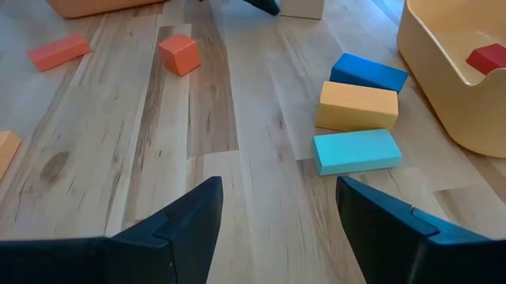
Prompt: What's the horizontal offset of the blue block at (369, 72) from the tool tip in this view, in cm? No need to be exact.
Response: Right 9 centimetres

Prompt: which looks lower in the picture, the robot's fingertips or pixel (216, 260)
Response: Pixel (216, 260)

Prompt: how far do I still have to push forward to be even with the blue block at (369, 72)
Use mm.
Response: 138 millimetres

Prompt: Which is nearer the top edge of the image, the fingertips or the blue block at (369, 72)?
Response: The blue block at (369, 72)

